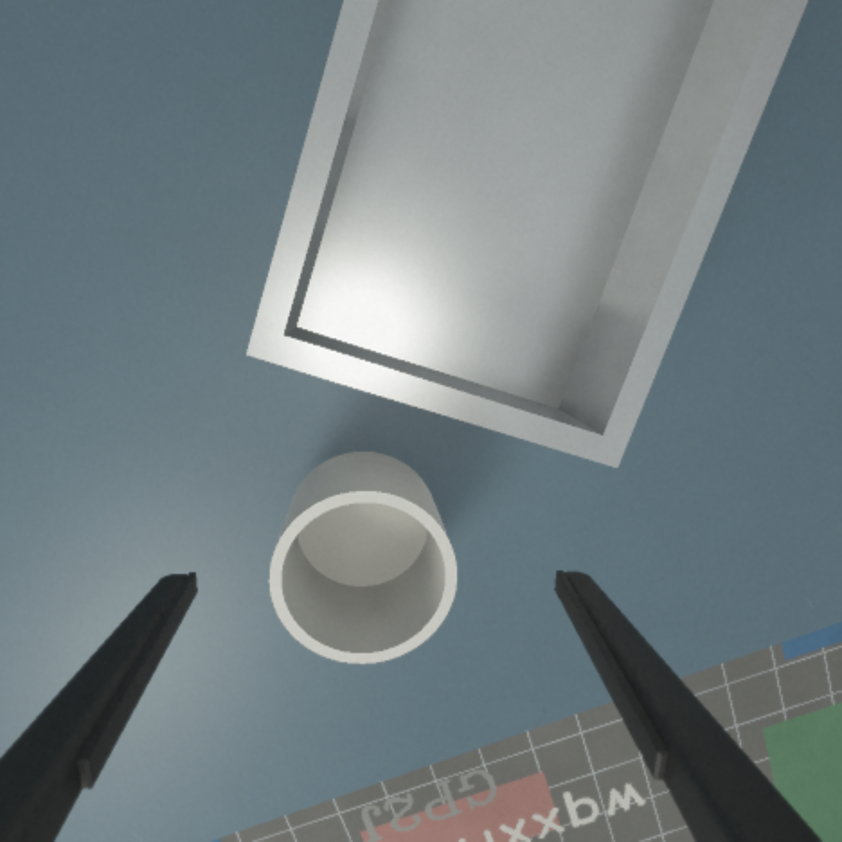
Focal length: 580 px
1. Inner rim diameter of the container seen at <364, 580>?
Around 1.7 inches.
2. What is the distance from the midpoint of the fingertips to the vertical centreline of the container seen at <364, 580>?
Around 0.9 inches.
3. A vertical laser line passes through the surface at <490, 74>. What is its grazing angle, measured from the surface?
Around 90°.
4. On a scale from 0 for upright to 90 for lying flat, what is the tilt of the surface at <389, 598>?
Around 1°.
